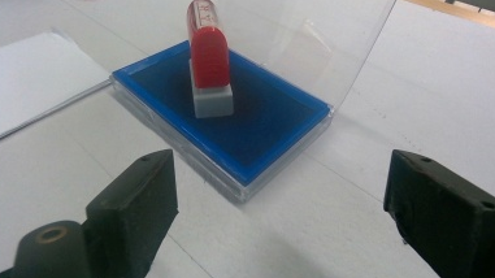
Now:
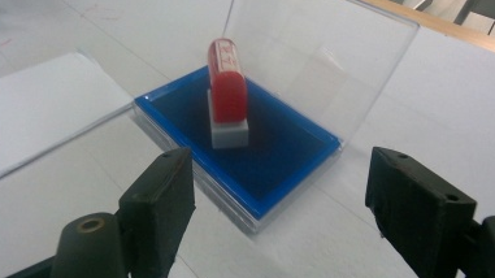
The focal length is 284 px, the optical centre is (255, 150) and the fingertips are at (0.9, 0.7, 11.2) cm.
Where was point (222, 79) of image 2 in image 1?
[201, 36]
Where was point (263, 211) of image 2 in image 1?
[251, 179]
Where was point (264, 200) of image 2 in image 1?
[252, 168]
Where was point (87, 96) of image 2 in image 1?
[63, 74]
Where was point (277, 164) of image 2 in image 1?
[264, 131]
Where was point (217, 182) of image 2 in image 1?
[202, 151]
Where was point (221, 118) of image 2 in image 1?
[202, 83]
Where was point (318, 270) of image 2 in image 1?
[311, 237]
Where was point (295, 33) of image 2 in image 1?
[279, 6]
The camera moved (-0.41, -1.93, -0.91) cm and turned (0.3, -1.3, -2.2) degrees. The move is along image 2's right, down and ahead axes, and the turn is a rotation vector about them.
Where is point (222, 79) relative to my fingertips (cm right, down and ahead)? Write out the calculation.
Same point in image 1: (201, 36)
Lens distortion: small
Without the rotation = (201, 36) rotated by (-0.3, 1.3, 2.2) degrees = (212, 36)
Disparity in y = 36 - 79 = -43 px
Pixels from centre = 36 - 150 = -114 px
Depth = (focal length * move down - pixels from centre * move ahead) / disparity = (284 * (-1.93) - (-114) * (-0.91)) / (-43) = (-548.12 - 103.74) / (-43) = -651.86 / (-43) = 15.2 cm
Right of the camera = (x - centre x) * depth / focal length = (222 - 255) * 15.2 / 284 = -1.8 cm
Down from the camera = (y - centre y) * depth / focal length = (79 - 150) * 15.2 / 284 = -3.8 cm
From the fingertips = (right, down, depth) - fingertips = (-1.8, -3.8, 15.2) - (0.9, 0.7, 11.2) = (-2.7, -4.5, 4.0) cm
Would the fingertips close on that exact spot? no
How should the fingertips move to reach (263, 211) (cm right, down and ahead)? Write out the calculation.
Same point in image 1: (251, 179)
Lens distortion: small
Without the rotation = (251, 179) rotated by (-0.3, 1.3, 2.2) degrees = (256, 180)
Disparity in y = 180 - 211 = -31 px
Pixels from centre = 180 - 150 = 30 px
Depth = (focal length * move down - pixels from centre * move ahead) / disparity = (284 * (-1.93) - 30 * (-0.91)) / (-31) = (-548.12 - (-27.3)) / (-31) = -520.82 / (-31) = 16.8 cm
Right of the camera = (x - centre x) * depth / focal length = (263 - 255) * 16.8 / 284 = 0.5 cm
Down from the camera = (y - centre y) * depth / focal length = (211 - 150) * 16.8 / 284 = 3.6 cm
From the fingertips = (right, down, depth) - fingertips = (0.5, 3.6, 16.8) - (0.9, 0.7, 11.2) = (-0.4, 2.9, 5.6) cm
Would the fingertips close on that exact spot? no
